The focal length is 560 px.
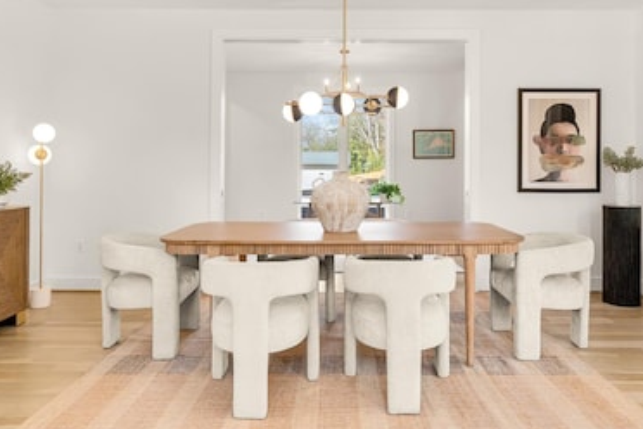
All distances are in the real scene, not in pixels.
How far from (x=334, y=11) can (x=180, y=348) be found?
320 centimetres

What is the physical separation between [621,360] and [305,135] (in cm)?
550

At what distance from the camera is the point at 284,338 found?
9.19 feet

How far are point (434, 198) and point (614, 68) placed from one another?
11.3 feet

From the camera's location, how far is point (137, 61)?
5224 mm

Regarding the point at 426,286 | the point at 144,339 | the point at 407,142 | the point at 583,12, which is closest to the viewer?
the point at 426,286

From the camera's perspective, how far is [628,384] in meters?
3.02

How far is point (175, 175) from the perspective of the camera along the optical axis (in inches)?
209

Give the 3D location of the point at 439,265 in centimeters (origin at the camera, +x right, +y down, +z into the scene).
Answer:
(59, 25, 275)

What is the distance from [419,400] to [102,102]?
4070 mm

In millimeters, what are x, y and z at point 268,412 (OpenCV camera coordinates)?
(-243, 931, 2762)

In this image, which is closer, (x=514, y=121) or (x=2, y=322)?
(x=2, y=322)

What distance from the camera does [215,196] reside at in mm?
5298

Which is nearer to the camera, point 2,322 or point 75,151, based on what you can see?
point 2,322

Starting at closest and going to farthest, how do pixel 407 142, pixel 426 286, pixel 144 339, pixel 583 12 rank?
pixel 426 286
pixel 144 339
pixel 583 12
pixel 407 142

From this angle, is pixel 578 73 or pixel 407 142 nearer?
pixel 578 73

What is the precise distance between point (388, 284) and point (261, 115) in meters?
5.67

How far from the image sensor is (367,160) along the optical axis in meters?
8.14

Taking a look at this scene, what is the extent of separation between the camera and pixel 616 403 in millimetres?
2779

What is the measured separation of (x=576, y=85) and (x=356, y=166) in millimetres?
3645

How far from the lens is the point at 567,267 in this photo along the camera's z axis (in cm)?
342

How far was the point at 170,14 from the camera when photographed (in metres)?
5.17

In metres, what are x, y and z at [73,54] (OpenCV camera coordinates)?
(-2.31, -1.51, 5.23)
